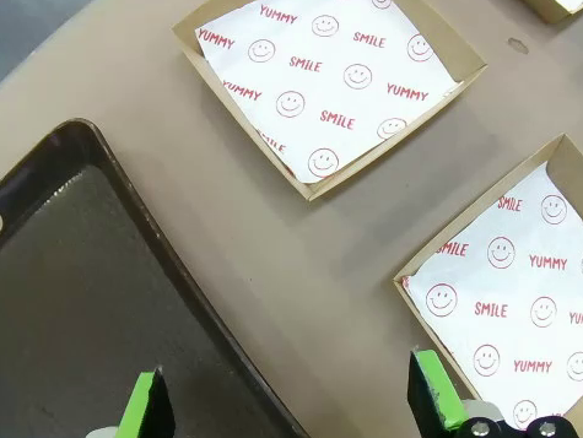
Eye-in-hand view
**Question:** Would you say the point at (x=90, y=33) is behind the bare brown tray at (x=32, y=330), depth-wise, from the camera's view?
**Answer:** yes

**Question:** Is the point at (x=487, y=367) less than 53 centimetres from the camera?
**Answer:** yes

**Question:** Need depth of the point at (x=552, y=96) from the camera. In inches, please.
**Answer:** around 9.7 inches

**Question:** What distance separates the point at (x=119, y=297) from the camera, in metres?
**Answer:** around 0.251 metres

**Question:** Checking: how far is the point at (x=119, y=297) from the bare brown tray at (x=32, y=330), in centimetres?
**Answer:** around 7.5 centimetres

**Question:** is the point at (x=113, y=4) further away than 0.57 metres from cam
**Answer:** no

